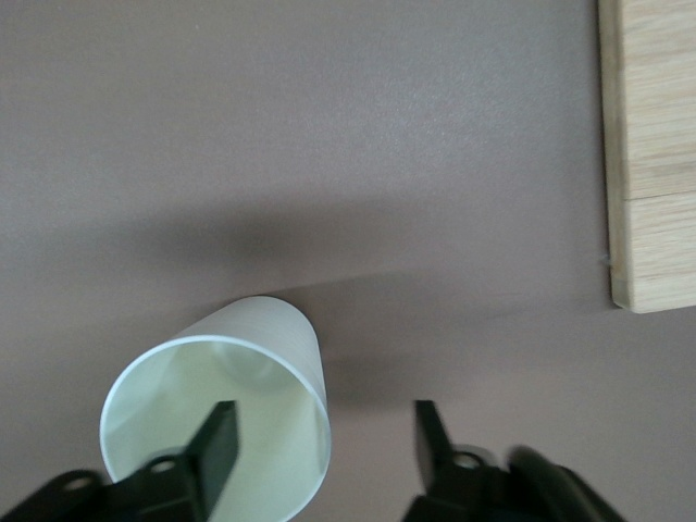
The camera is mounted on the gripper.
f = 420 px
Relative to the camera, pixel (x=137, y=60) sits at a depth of 19 cm.
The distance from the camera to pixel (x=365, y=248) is 21 cm.
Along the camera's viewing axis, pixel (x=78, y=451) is 23 cm out.
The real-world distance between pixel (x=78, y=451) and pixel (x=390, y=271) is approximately 20 cm.
